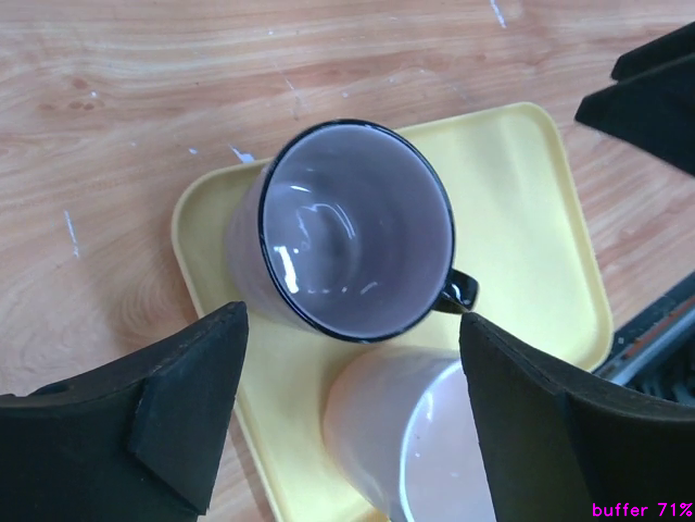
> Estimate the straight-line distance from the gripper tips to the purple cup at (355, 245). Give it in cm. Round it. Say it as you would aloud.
ten centimetres
